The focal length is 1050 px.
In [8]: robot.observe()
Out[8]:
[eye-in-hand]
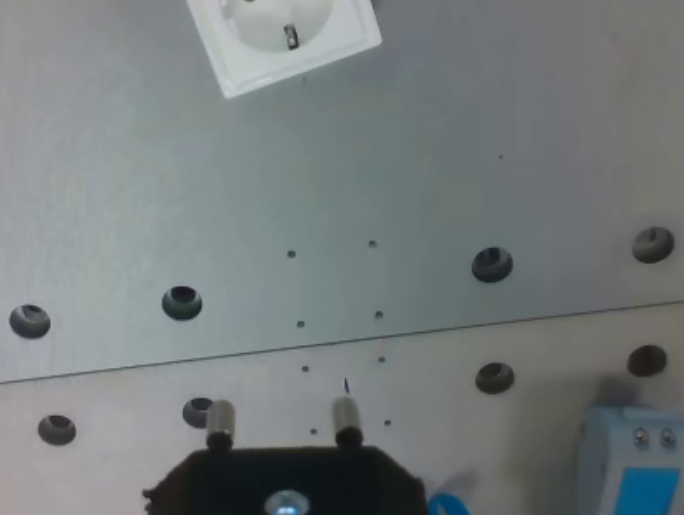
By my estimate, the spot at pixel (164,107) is 0.43 metres from the camera.
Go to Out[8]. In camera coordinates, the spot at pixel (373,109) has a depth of 0.44 metres.
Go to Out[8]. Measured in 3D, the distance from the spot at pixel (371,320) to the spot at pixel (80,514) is 0.18 metres.
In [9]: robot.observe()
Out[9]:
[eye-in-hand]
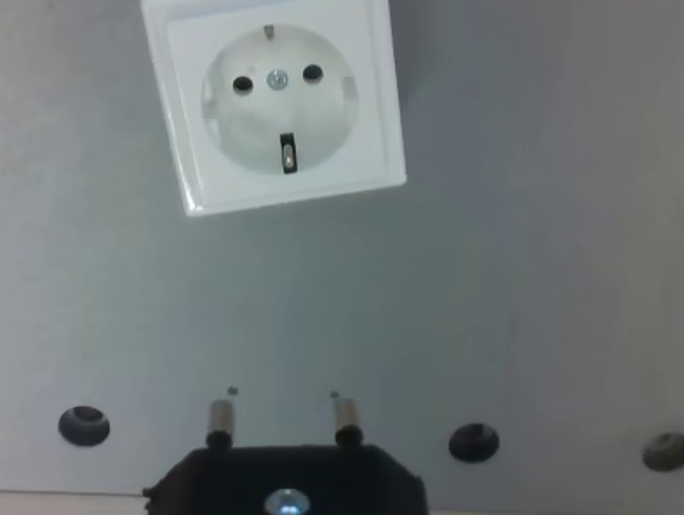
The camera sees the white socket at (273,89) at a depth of 0.29 metres.
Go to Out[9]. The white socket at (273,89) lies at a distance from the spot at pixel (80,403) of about 0.15 metres.
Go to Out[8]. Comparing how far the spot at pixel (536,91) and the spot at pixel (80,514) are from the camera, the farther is the spot at pixel (80,514).
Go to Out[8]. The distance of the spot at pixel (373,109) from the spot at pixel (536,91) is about 0.07 metres.
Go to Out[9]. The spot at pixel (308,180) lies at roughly 0.28 metres from the camera.
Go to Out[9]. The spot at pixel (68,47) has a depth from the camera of 0.31 metres.
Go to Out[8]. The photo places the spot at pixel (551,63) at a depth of 0.44 metres.
